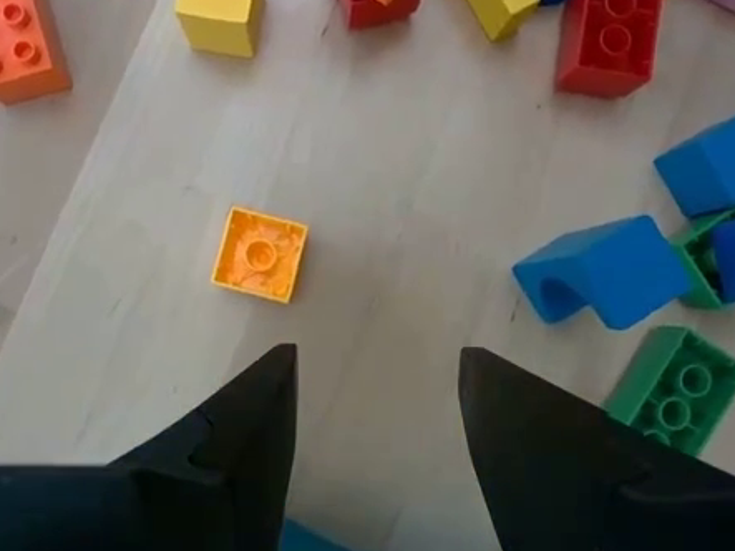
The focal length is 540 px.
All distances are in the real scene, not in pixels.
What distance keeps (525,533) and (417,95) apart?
204 mm

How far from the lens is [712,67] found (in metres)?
0.262

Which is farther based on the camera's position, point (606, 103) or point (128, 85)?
point (606, 103)

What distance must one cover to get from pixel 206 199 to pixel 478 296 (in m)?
0.128

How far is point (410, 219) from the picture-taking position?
24.3 centimetres

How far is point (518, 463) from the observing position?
0.081 metres

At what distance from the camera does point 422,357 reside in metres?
0.241

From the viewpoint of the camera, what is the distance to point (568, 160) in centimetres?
25.2

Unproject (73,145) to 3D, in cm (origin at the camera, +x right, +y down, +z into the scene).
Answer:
(-13.1, -5.8, 22.7)

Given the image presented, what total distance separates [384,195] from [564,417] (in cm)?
17.6

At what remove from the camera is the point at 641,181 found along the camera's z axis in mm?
256

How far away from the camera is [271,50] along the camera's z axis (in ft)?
0.784

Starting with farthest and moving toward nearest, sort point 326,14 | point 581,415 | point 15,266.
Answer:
point 326,14 > point 15,266 > point 581,415

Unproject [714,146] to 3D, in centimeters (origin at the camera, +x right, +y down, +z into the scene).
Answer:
(13.8, -5.2, 22.8)

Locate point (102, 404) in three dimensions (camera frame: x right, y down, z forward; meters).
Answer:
(-0.116, 0.056, 0.223)

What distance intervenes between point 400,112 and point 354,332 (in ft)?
0.332

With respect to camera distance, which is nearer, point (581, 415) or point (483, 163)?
point (581, 415)

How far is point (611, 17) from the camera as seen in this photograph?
0.765 feet

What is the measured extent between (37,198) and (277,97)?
4.56 inches

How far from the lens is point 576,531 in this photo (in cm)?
6.7

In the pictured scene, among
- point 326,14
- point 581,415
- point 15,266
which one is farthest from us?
point 326,14

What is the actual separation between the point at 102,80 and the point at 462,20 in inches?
6.49
